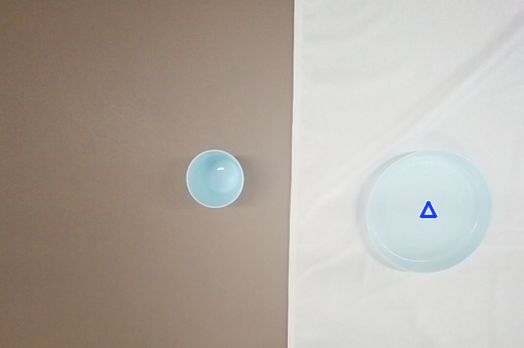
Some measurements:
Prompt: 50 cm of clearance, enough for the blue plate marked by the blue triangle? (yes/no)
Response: Yes

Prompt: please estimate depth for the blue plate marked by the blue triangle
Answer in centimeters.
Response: 59.7 cm

